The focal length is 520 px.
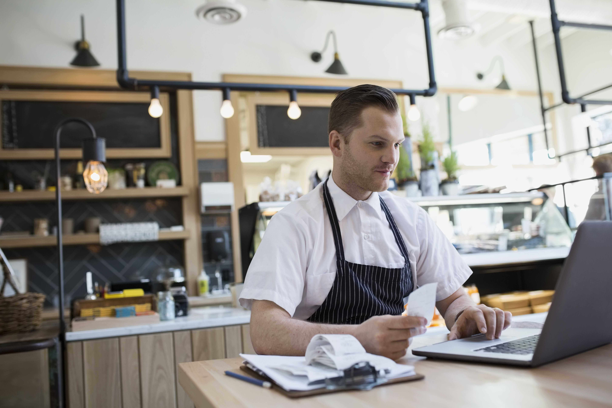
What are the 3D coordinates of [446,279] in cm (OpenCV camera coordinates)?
(44, 24, 165)

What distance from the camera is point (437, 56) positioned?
647 cm

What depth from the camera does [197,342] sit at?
2.64 m

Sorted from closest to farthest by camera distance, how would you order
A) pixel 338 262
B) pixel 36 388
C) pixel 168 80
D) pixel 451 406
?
1. pixel 451 406
2. pixel 338 262
3. pixel 36 388
4. pixel 168 80

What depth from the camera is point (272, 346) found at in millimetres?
1253

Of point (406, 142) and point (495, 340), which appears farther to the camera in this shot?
point (406, 142)

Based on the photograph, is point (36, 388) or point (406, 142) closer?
point (36, 388)

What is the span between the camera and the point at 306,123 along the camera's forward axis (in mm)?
5746

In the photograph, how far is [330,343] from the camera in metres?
0.94

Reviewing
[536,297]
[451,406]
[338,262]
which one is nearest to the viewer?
[451,406]

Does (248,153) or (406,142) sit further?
(248,153)

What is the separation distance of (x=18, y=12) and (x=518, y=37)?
5.97 meters

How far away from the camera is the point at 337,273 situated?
1486mm

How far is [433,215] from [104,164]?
10.5ft

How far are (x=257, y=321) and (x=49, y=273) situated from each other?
4.23 metres

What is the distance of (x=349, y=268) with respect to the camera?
1499 mm

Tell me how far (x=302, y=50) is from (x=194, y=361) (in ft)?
16.1

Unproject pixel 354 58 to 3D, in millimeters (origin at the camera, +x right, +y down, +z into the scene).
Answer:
(558, -1682, 6016)

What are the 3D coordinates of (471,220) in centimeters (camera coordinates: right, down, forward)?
(113, 11, 356)

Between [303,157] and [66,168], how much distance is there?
2.40 meters

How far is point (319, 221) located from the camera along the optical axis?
1.54m

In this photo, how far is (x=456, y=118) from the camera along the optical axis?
7172mm

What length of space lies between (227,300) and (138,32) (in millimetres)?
2835
